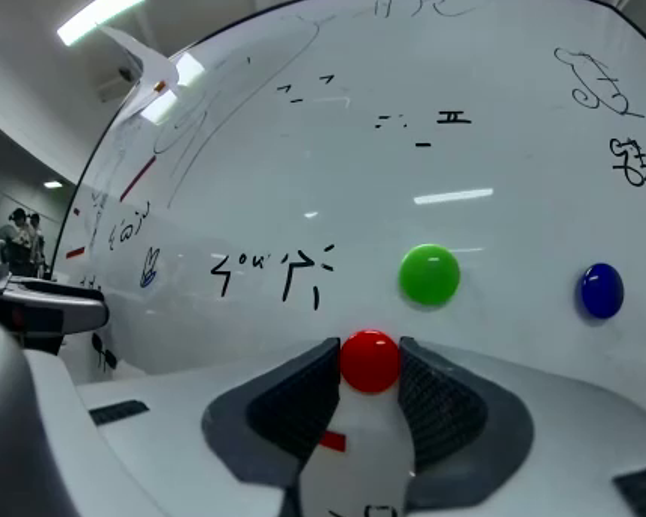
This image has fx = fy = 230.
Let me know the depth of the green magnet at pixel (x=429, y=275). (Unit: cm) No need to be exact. 10cm.
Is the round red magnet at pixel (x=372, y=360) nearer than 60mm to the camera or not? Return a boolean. False
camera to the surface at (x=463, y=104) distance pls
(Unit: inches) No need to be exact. 5in.
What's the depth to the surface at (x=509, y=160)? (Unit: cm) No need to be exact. 10cm.
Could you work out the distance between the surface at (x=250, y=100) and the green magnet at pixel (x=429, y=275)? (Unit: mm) 237mm.
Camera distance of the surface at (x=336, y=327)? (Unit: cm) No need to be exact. 12cm.
